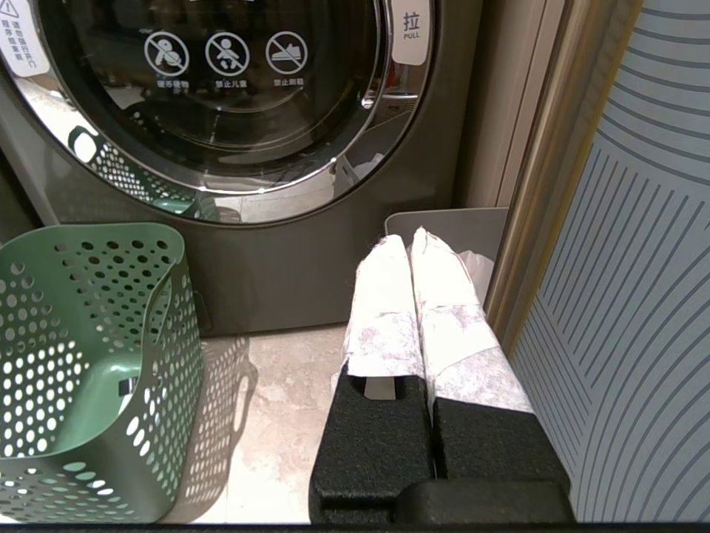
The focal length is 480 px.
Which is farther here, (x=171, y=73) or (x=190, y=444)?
(x=190, y=444)

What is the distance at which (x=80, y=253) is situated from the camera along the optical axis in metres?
0.78

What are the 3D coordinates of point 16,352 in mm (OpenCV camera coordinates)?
(-508, 129, 731)

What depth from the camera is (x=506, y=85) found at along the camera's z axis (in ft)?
2.23

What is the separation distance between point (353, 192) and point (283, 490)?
1.589 ft

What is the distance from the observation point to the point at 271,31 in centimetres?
59.9

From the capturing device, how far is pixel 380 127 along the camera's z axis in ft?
2.29

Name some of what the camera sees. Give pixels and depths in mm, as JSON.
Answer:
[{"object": "striped panel", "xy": [708, 260], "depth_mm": 259}, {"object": "basket", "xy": [41, 355], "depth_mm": 782}]

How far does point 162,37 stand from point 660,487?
0.68m

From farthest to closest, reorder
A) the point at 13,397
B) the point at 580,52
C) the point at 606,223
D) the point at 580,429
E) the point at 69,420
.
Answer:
the point at 69,420, the point at 13,397, the point at 580,429, the point at 606,223, the point at 580,52

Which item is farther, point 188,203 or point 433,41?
point 188,203

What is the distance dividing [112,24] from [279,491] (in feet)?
2.26

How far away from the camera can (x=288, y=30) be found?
0.60 m

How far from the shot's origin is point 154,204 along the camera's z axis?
73.4 centimetres

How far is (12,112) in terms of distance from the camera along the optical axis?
2.088 feet

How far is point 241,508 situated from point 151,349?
1.001 ft

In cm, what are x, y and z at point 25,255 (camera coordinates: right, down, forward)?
(-50.0, -1.7, 73.8)

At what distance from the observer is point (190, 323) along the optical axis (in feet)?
2.46
